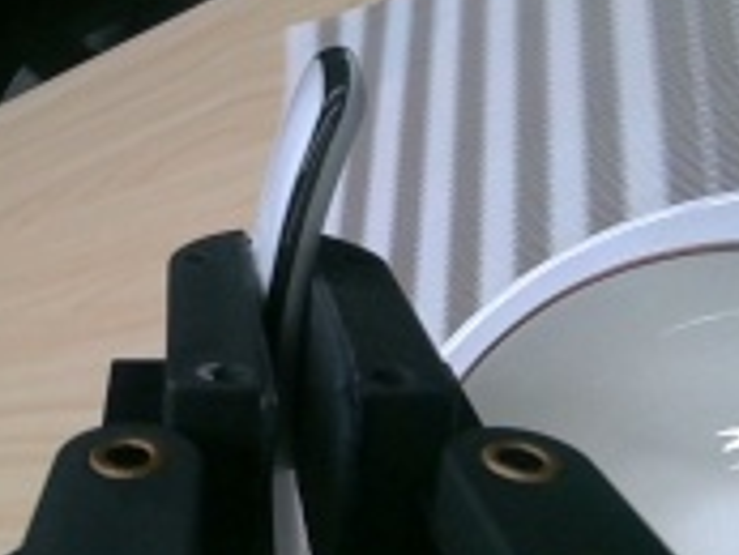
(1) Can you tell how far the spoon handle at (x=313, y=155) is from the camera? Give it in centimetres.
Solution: 10 centimetres
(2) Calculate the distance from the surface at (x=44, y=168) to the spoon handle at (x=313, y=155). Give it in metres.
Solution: 0.44 metres
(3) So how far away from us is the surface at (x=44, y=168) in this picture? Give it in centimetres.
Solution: 50 centimetres
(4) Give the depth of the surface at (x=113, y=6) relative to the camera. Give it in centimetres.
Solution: 157 centimetres
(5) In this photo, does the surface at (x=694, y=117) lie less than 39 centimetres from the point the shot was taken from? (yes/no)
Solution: Yes
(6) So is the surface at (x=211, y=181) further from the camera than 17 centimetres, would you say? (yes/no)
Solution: Yes
